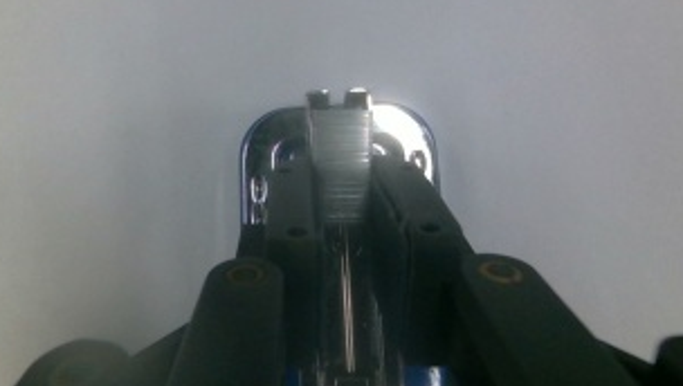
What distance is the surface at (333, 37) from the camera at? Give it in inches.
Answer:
Estimated at 6.0 inches.
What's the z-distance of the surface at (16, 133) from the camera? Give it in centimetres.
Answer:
Estimated at 14.7 centimetres.
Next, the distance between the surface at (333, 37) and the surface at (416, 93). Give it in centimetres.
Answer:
That's roughly 3.1 centimetres.
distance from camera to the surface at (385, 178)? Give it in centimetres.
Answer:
It's roughly 9.4 centimetres from the lens.
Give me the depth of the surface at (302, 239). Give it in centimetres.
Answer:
Roughly 7.6 centimetres from the viewpoint.
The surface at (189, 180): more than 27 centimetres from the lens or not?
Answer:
No
